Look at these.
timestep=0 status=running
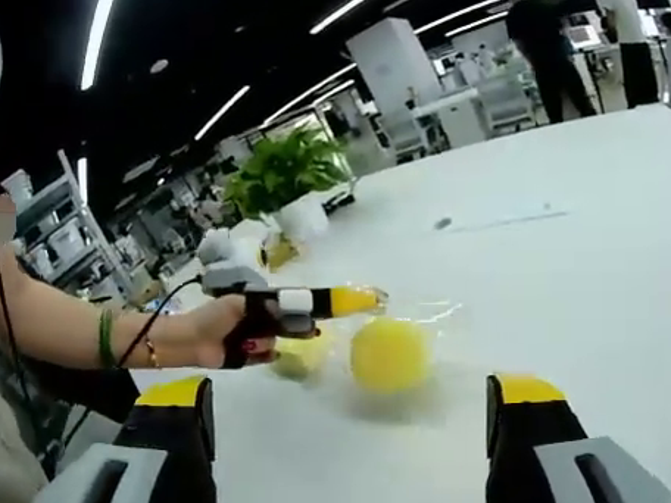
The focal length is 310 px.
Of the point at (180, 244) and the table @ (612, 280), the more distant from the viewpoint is the point at (180, 244).
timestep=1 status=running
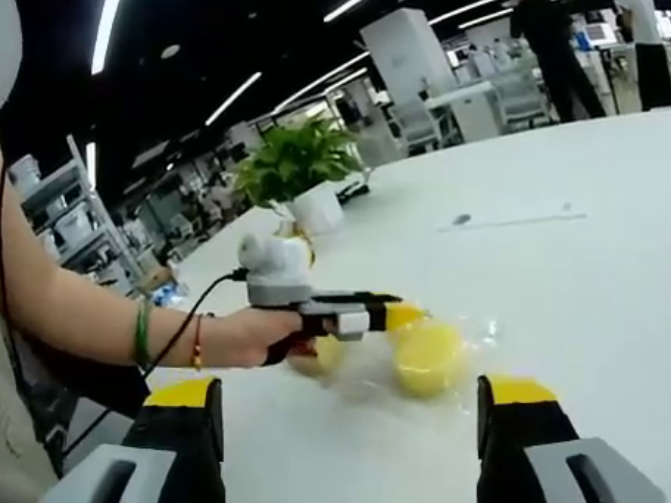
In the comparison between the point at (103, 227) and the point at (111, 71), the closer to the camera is the point at (103, 227).
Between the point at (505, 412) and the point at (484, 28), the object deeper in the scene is the point at (484, 28).
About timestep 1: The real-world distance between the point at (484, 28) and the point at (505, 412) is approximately 660.3cm.
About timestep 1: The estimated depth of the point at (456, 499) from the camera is 17.6cm.
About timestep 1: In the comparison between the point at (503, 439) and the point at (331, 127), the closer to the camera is the point at (503, 439).
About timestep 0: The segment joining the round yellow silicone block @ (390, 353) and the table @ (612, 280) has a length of 27.2cm.
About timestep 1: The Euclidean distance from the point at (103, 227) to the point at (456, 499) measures 248.0cm.
